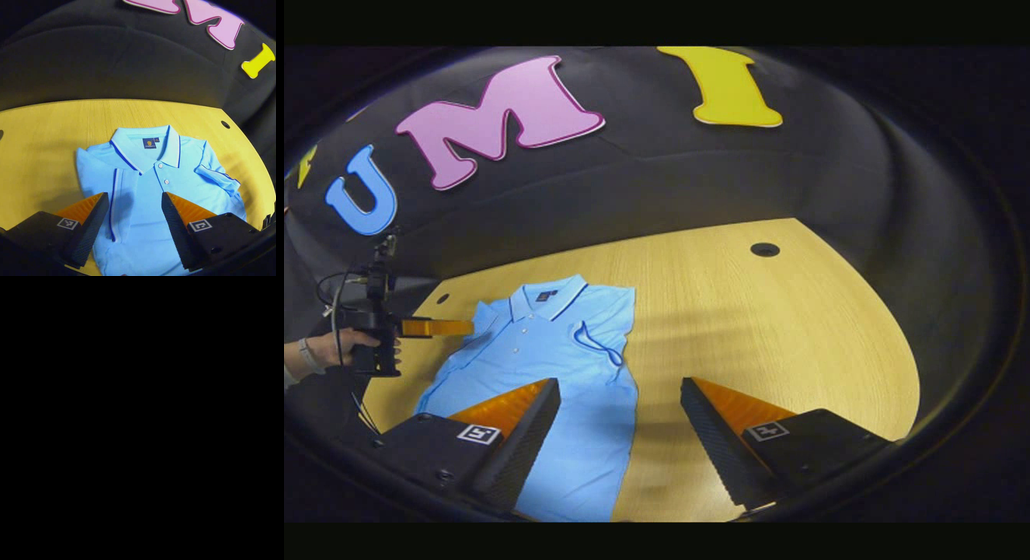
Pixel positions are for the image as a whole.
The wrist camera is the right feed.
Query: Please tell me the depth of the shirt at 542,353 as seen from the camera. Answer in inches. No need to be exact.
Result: 14 inches
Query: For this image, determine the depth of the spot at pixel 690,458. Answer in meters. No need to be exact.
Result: 0.20 meters
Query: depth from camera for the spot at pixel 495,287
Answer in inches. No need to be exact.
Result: 22 inches
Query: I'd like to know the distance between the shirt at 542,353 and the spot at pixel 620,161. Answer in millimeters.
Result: 417 millimeters
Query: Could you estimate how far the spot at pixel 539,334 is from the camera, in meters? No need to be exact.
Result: 0.39 meters
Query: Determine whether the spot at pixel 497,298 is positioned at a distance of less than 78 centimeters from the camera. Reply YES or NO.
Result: YES
